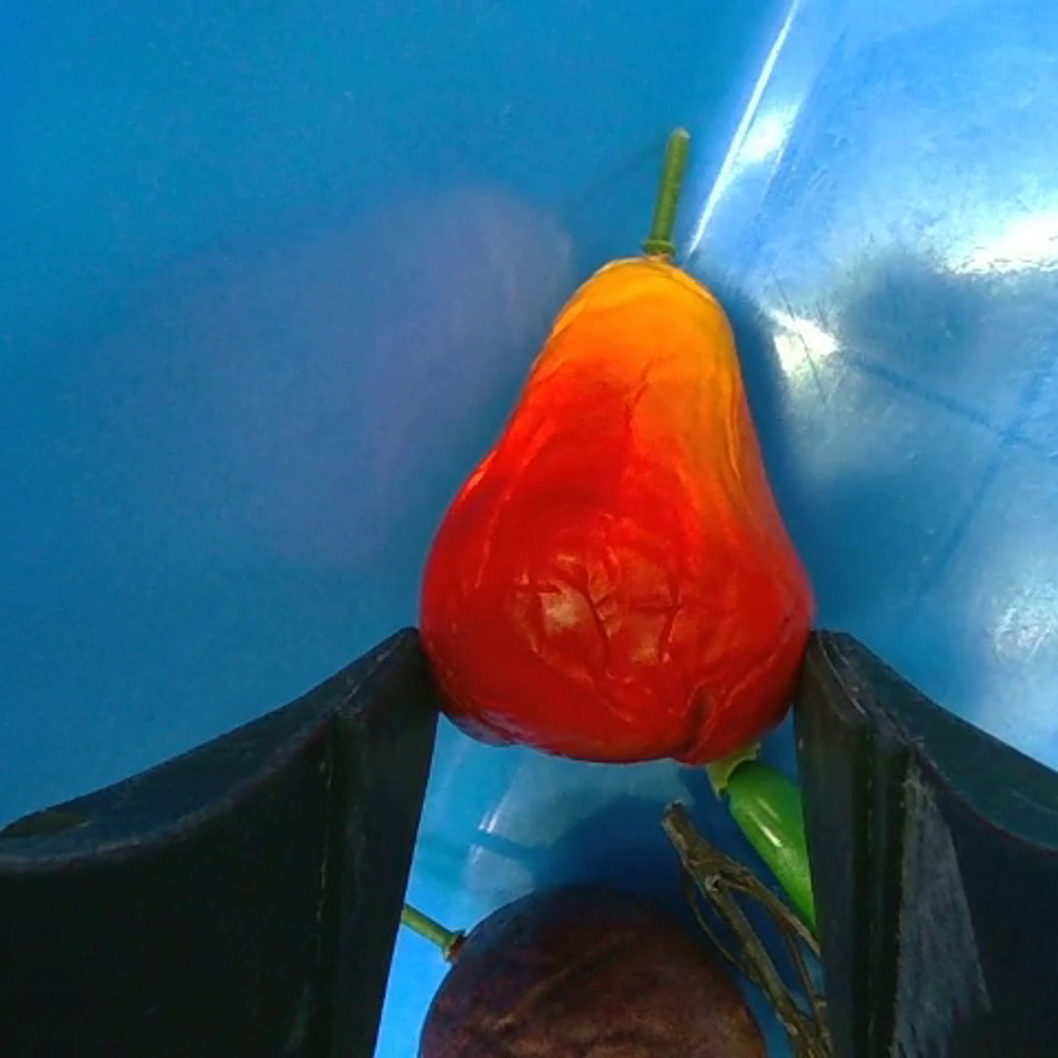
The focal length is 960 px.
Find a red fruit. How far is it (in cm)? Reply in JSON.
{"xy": [616, 530], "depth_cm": 12.3}
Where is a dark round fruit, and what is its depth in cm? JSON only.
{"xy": [585, 968], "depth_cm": 15.6}
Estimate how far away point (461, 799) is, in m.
0.191
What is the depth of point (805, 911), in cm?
16.6
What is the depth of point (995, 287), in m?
0.154
